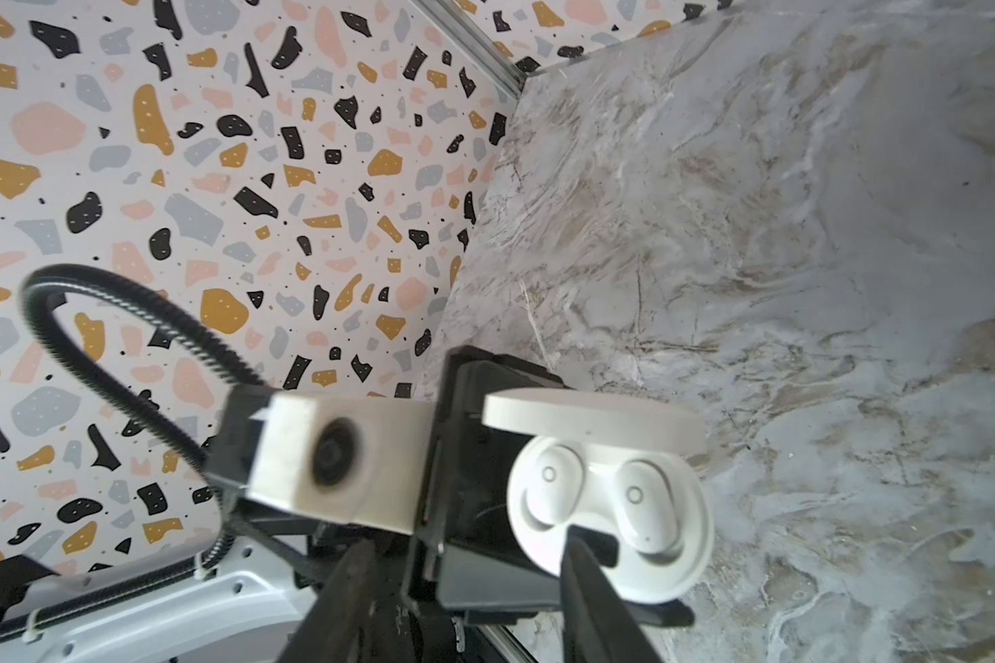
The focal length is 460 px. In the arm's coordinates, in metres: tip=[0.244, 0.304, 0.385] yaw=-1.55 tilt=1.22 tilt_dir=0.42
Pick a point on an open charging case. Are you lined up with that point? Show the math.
Open charging case: pixel (687, 559)
Spot straight below the gripper: (860, 604)
Error right in the image ~ 0.022 m (measured parallel to the ground, though from here the point appears left of the landing spot)
Error up in the image ~ 0.004 m
Image right, in the arm's axes = (cos(yaw), sin(yaw)) = (cos(-1.55), sin(-1.55)) = (0.021, -1.000)
Image up, in the arm's axes = (-sin(yaw), cos(yaw)) = (1.000, 0.021)
Move = error right * image right + error up * image up = 0.022 * (0.021, -1.000) + 0.004 * (1.000, 0.021) = (0.004, -0.022) m
Goal = tip + move = (0.244, 0.304) + (0.004, -0.022) = (0.248, 0.282) m
Distance to move = sqrt(0.004**2 + (-0.022)**2) = 0.022 m
Lined up (within 0.02 m)? 0.022 >= 0.02, so no
